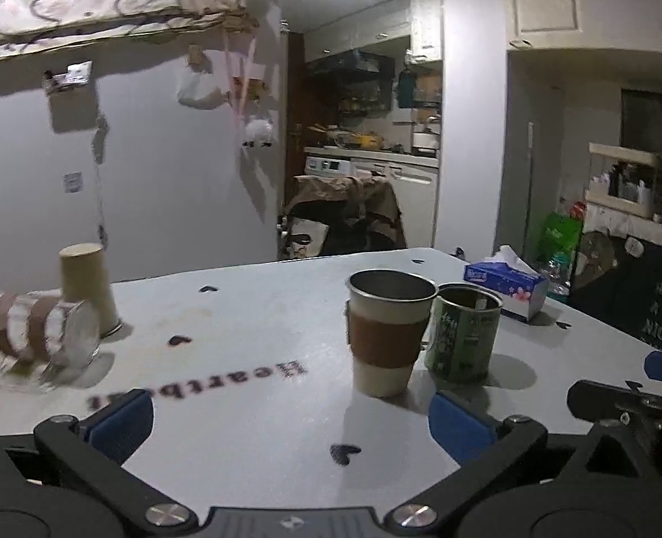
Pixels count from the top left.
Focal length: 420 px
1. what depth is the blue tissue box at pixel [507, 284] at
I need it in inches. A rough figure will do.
22 in.
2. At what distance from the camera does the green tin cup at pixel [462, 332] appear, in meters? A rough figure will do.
Roughly 0.39 m from the viewpoint.
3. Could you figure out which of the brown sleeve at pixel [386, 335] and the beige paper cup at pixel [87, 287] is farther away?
The beige paper cup is more distant.
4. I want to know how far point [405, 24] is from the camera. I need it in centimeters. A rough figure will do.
Approximately 223 cm.
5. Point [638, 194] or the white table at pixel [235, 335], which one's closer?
The white table at pixel [235, 335] is the nearer one.
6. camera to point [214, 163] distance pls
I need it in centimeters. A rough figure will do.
I'd say 122 cm.
